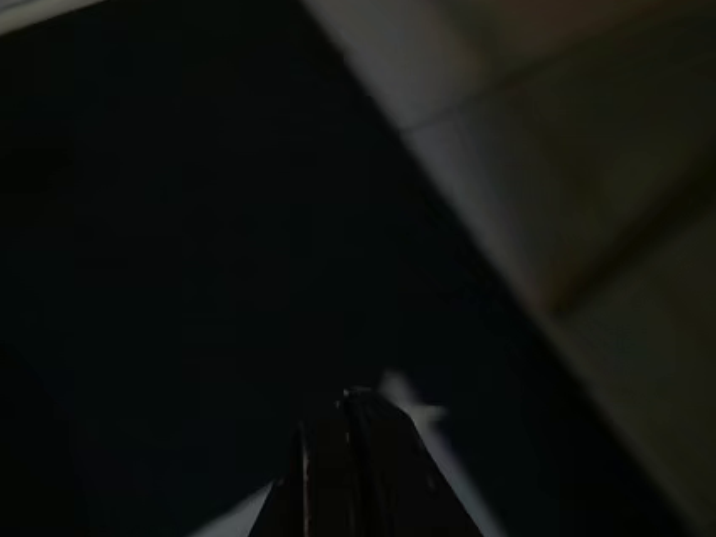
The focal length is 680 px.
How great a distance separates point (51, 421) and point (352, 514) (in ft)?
1.052

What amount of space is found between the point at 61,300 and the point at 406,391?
0.660 feet

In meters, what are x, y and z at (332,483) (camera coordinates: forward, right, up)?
(0.086, -0.003, -0.027)

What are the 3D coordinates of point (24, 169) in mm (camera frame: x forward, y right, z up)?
(388, -199, 59)

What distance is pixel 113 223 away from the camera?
0.387 meters

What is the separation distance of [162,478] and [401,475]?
30.2cm

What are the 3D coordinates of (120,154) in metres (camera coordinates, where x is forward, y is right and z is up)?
(0.400, -0.144, 0.069)

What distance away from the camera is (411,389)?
1.261 ft

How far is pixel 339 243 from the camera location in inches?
15.99

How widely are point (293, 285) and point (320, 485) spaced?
0.307m

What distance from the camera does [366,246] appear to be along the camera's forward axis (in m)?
0.408

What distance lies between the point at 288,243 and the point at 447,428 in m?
0.139

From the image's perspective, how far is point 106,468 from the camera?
0.350 meters

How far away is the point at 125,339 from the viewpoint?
368 mm

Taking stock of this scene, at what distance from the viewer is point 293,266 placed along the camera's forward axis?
1.298 feet

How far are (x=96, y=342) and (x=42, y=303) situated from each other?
0.127 ft

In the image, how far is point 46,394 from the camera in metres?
0.354

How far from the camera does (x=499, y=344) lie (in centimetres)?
39.9
